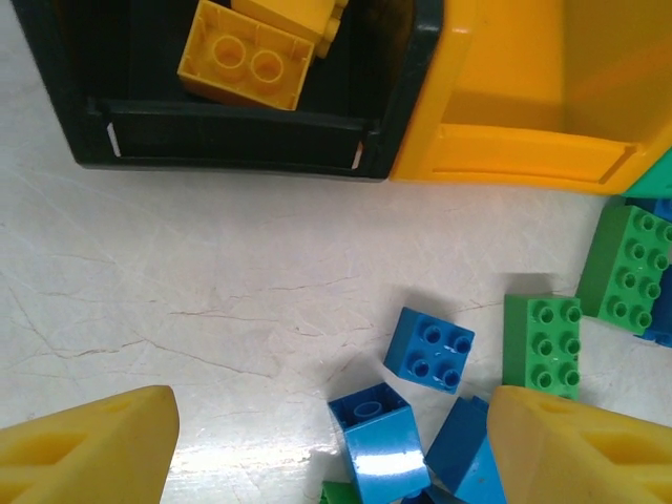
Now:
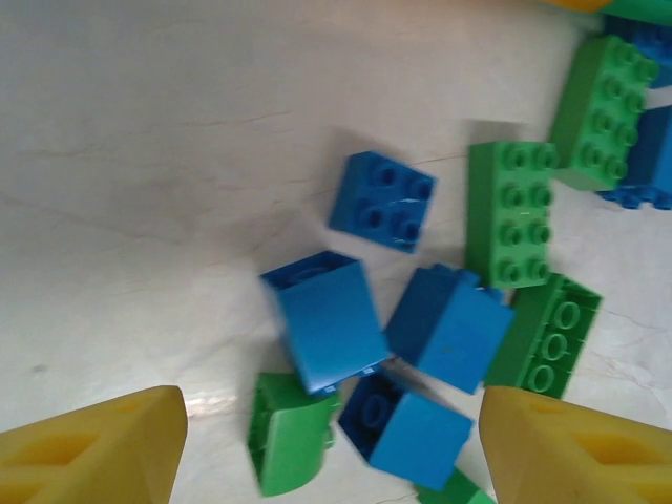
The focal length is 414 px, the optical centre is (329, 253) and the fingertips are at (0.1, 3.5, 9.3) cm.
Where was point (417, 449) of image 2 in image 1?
out of view
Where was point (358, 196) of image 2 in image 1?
[410, 349]
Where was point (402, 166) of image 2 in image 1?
[447, 323]
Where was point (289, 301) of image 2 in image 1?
[351, 437]
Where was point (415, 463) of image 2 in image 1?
out of view
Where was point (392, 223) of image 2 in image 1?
[437, 370]
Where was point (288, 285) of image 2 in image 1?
[351, 423]
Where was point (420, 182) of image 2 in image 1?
[461, 338]
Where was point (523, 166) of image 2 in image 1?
[552, 321]
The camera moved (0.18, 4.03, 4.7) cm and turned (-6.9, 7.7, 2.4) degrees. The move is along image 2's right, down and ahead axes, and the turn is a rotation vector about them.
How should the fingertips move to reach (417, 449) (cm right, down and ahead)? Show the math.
In image 1: out of view, so can't triangulate
Depth by eye ≈ 15.8 cm
Right of the camera = (x - centre x) · depth / focal length = (417 - 329) · 15.8 / 414 = 3.4 cm
Down from the camera = (y - centre y) · depth / focal length = (449 - 253) · 15.8 / 414 = 7.5 cm
Offset = (right, down, depth) - fingertips = (3.4, 7.5, 15.8) - (0.1, 3.5, 9.3) = (3.3, 4.0, 6.5) cm
Between the fingers? no
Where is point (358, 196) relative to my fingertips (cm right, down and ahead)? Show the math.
In image 1: (410, 349)
Lens distortion: small
With the camera's turn undone = (410, 349) rotated by (6.9, -7.7, -2.4) degrees = (355, 294)
Disparity in y = 294 - 196 = 98 px
Pixels from centre = 294 - 253 = 41 px
Depth = (focal length · move down - pixels from centre · move ahead) / disparity = (414 · 4.03 - 41 · 4.7) / 98 = (1668.42 - 192.7) / 98 = 1475.72 / 98 = 15.1 cm
Right of the camera = (x - centre x) · depth / focal length = (358 - 329) · 15.1 / 414 = 1.1 cm
Down from the camera = (y - centre y) · depth / focal length = (196 - 253) · 15.1 / 414 = -2.1 cm
Offset = (right, down, depth) - fingertips = (1.1, -2.1, 15.1) - (0.1, 3.5, 9.3) = (1.0, -5.6, 5.8) cm
Between the fingers? no
